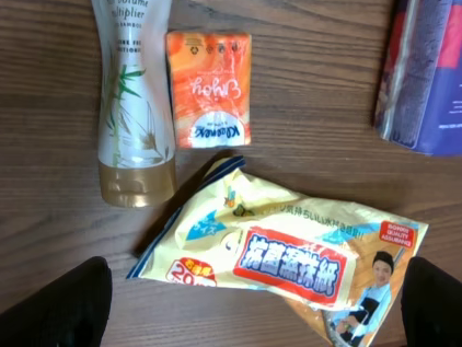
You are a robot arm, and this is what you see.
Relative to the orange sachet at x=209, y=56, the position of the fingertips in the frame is lower.
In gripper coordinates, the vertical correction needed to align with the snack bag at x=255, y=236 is 11cm down.
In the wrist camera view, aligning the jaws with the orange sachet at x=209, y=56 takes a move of 2cm to the left and 3cm up.
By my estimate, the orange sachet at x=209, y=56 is 22cm from the camera.
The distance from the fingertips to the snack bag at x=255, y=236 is 18cm.
